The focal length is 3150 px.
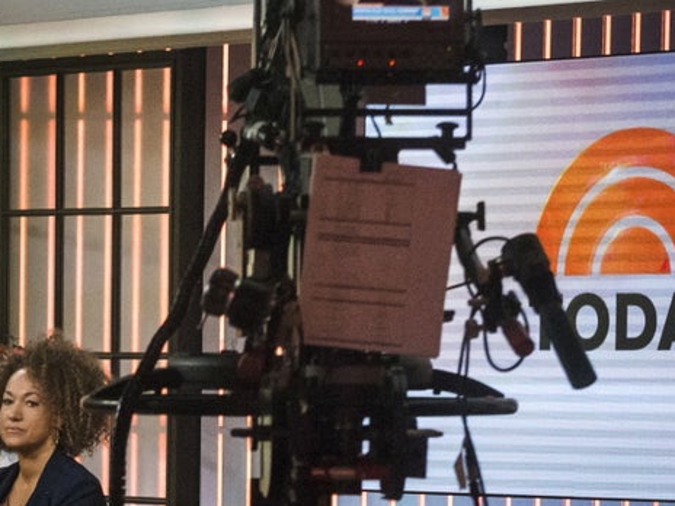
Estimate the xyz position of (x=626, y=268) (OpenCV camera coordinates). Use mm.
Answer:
(905, 48, 9882)

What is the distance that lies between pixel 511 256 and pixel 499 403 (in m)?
0.30

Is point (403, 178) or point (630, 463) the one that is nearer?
point (403, 178)

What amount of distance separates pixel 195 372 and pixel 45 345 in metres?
4.67

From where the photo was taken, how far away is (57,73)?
1176cm

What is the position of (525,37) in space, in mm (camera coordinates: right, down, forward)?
(654, -750, 10962)

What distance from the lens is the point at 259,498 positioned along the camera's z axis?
387 centimetres

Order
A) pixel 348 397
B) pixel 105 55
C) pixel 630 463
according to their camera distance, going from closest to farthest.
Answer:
pixel 348 397
pixel 630 463
pixel 105 55

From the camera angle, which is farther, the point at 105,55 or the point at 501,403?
the point at 105,55

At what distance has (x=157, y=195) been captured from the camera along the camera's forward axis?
1150 centimetres

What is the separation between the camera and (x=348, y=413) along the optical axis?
3217 millimetres

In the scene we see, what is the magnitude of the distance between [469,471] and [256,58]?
24.1 inches

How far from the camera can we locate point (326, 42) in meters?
3.23

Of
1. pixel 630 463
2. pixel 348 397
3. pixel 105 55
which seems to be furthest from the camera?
pixel 105 55

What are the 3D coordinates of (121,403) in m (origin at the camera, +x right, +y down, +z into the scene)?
(-0.24, 0.16, 3.43)

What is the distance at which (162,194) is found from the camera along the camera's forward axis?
11.5 meters

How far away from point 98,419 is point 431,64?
15.8 ft

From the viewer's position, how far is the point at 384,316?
10.6ft

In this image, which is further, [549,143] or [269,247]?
[549,143]

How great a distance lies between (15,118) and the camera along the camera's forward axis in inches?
468

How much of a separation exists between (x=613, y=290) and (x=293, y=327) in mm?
6778

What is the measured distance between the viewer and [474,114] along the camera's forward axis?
10209 mm

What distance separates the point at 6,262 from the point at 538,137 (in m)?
2.60
